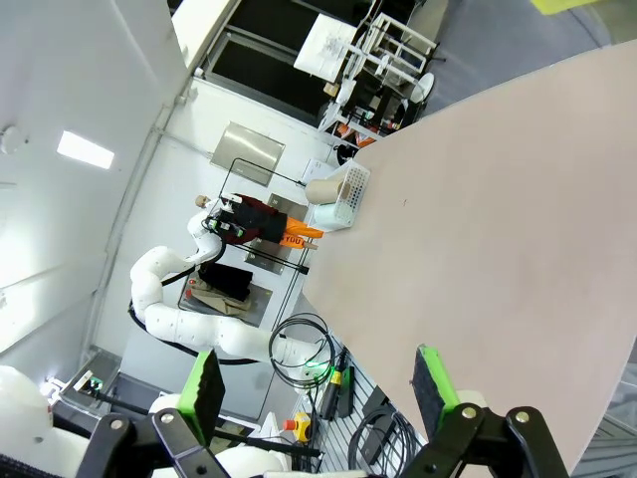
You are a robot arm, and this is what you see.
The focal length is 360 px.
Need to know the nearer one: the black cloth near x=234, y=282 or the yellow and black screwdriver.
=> The yellow and black screwdriver
